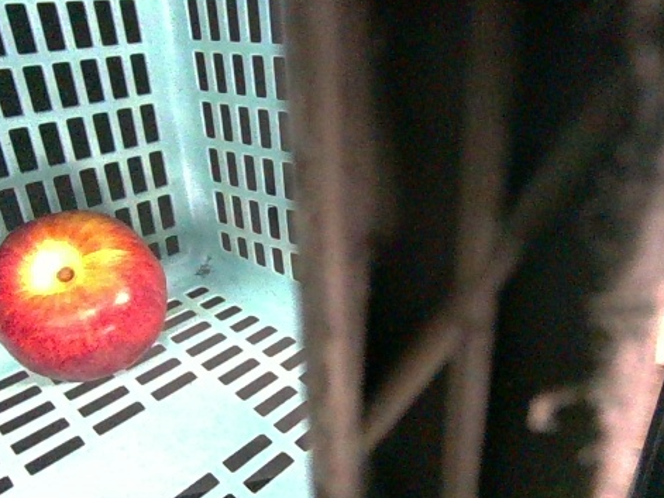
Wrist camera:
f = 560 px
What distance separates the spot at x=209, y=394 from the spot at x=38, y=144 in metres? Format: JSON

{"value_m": 0.145}

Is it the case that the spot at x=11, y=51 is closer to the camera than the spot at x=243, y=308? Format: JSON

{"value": true}

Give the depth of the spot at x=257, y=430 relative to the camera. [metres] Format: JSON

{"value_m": 0.247}

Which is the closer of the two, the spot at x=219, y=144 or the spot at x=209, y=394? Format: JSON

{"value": "spot at x=209, y=394"}

